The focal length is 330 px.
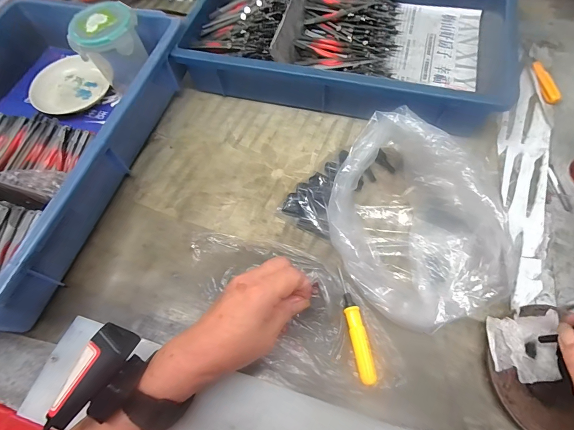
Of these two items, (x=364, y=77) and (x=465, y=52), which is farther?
(x=465, y=52)

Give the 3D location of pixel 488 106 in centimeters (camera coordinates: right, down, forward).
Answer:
(25.2, -13.6, 41.1)

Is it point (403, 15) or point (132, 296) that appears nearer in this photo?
point (132, 296)

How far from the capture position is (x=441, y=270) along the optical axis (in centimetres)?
33.6

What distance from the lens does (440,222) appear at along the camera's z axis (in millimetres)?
364

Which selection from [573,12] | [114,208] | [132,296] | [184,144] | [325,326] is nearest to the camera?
[325,326]

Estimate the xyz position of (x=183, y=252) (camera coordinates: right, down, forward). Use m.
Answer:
(-0.118, 0.043, 0.375)

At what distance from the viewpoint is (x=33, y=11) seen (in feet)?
1.723

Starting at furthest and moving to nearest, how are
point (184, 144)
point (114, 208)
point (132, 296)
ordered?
point (184, 144), point (114, 208), point (132, 296)

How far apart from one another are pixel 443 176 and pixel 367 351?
193 millimetres

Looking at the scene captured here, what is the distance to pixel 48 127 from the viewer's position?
1.422ft

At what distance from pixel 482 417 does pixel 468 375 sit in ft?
0.110

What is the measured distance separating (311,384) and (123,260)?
0.790 ft

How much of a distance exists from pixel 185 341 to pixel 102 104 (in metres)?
0.391

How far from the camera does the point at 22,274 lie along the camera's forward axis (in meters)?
0.300

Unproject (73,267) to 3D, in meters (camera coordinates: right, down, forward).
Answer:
(-0.242, 0.059, 0.372)

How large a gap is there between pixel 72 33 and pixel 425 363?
52.1 centimetres

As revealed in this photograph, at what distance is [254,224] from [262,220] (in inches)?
0.42

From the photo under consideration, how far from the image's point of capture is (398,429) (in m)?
0.279

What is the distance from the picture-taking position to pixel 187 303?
349 millimetres

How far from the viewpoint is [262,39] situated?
436mm

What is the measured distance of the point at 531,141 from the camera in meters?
0.414

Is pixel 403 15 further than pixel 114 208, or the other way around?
pixel 403 15
